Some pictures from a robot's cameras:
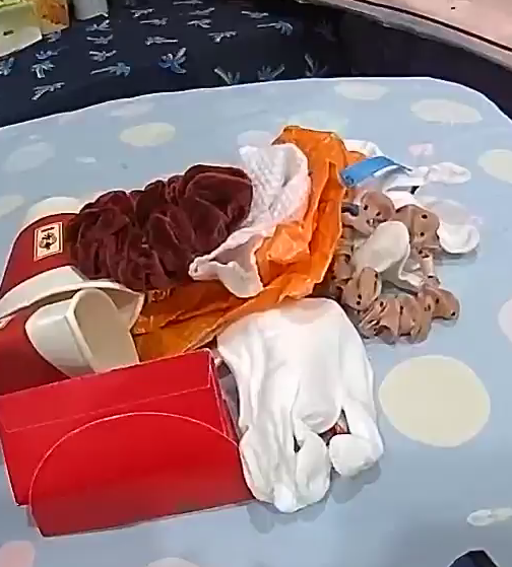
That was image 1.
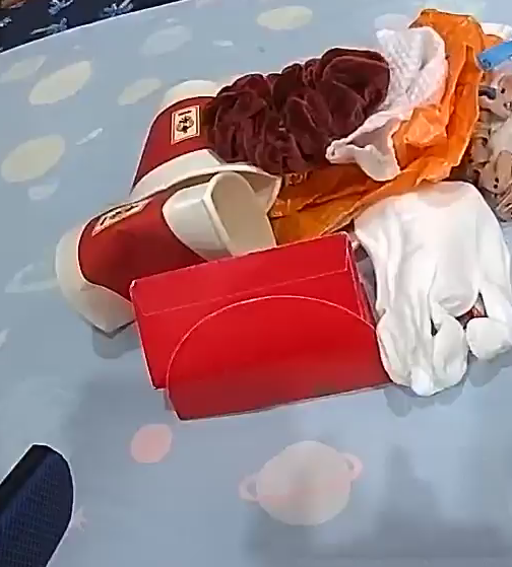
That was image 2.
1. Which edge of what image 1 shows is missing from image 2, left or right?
Right.
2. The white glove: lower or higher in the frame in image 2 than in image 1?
Higher.
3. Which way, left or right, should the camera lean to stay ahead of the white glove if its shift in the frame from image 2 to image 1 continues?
Left.
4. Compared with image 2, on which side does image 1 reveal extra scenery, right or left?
Right.
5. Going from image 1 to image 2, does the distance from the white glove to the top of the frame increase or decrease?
Decrease.
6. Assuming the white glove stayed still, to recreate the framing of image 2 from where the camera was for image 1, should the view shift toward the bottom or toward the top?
Toward the bottom.
